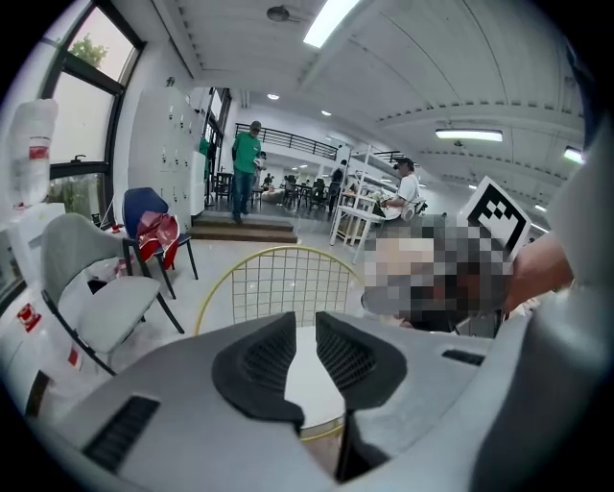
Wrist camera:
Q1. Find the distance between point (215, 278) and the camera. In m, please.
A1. About 1.26 m.

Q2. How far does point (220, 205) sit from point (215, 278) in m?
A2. About 2.39 m.

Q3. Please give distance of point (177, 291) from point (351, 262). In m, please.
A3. About 2.21 m.

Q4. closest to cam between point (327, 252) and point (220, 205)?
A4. Point (327, 252).

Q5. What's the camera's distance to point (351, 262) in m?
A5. About 2.21 m.

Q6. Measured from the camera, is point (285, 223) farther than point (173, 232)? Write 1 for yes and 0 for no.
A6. 1

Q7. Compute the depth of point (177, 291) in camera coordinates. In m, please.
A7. About 0.95 m.

